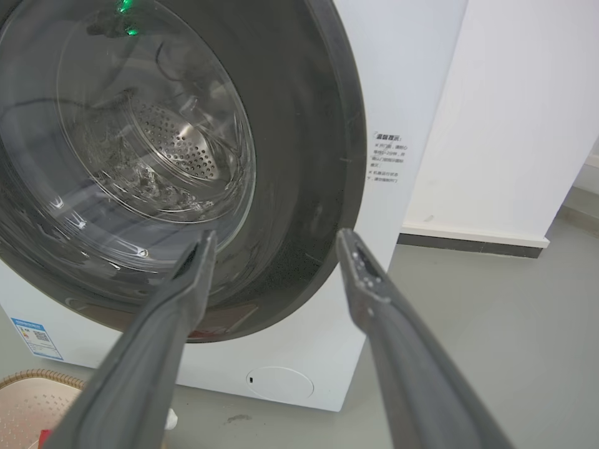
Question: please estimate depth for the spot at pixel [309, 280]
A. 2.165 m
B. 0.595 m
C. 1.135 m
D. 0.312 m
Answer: D.

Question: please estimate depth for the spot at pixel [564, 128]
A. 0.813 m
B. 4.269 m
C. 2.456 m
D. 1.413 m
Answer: A.

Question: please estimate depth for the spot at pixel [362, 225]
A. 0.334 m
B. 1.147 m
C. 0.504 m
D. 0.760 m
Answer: A.

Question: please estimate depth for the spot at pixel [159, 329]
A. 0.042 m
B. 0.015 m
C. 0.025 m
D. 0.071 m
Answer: D.

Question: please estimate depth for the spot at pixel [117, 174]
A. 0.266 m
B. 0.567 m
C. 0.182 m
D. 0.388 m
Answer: D.

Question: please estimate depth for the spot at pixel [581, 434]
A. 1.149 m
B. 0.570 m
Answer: B.

